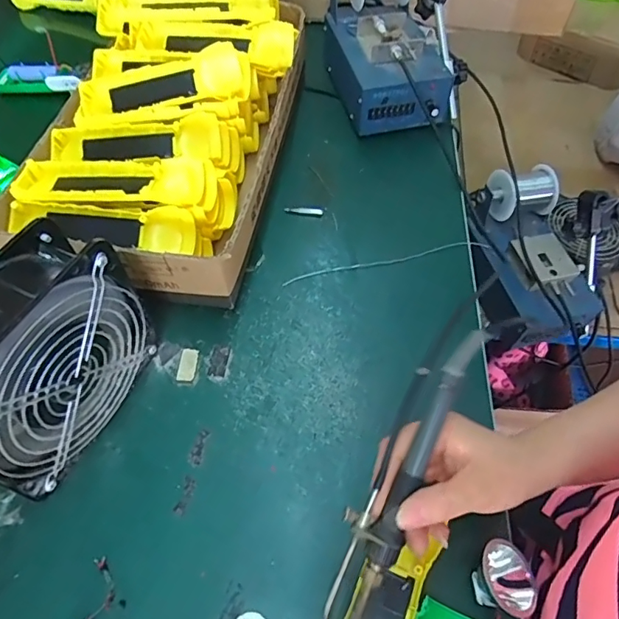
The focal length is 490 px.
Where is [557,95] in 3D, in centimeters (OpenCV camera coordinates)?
(47.7, -41.2, 91.9)

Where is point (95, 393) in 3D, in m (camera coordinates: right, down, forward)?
(-0.159, 0.063, 0.378)

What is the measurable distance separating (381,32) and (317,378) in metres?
0.443

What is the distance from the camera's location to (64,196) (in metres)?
0.439

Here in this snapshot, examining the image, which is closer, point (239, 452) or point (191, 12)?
point (239, 452)

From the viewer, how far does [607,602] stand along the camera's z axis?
24.6 centimetres

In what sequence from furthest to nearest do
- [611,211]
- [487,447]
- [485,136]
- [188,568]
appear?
[485,136]
[611,211]
[188,568]
[487,447]

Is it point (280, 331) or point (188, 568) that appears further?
point (280, 331)

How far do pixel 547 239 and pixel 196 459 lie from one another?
50.2 cm

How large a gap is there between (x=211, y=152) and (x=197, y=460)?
1.022 ft

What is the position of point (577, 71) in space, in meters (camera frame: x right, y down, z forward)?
(0.555, -0.494, 0.987)

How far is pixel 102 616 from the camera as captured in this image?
33.9 cm

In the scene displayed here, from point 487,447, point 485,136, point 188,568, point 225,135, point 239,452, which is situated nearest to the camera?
point 487,447

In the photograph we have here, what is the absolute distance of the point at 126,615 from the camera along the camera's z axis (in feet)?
1.117

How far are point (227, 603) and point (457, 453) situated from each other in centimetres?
18.7

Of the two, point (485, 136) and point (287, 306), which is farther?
point (485, 136)

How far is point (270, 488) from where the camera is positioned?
38.3cm

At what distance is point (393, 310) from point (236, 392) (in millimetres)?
166

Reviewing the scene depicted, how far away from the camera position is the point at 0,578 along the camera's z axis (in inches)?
14.03

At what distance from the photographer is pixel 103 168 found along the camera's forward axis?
0.460 m

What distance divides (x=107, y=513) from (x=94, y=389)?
91 millimetres

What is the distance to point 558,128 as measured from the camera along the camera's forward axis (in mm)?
868

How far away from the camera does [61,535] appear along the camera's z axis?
1.209 feet
